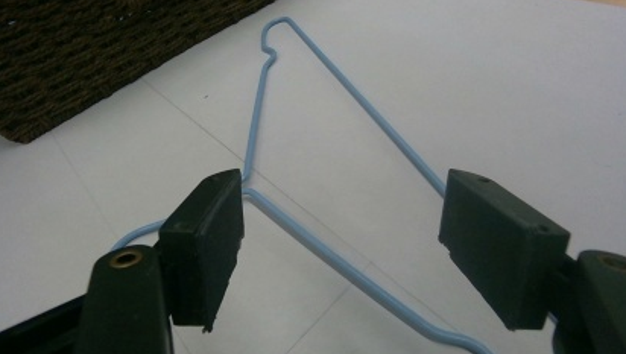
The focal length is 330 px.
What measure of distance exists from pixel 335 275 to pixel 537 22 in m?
0.269

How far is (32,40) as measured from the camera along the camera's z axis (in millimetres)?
253

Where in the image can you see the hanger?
(348, 85)

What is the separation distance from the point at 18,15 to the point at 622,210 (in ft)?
1.314

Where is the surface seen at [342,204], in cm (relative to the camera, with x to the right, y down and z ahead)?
(1.7, 1.6, 19.4)

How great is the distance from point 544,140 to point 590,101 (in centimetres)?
4.9

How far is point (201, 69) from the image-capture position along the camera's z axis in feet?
1.026

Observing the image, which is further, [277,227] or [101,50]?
[101,50]

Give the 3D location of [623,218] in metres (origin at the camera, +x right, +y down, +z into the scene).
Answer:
(0.152, 0.020, 0.161)

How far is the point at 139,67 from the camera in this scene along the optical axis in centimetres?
31.5

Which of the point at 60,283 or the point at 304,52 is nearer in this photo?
the point at 60,283

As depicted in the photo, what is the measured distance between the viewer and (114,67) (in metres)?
0.301

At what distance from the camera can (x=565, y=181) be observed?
17.8 cm

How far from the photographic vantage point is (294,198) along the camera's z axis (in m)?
0.202

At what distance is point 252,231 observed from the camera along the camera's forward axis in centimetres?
19.3

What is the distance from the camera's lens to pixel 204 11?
331 mm

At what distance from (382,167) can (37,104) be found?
0.290m

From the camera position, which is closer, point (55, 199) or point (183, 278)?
point (183, 278)
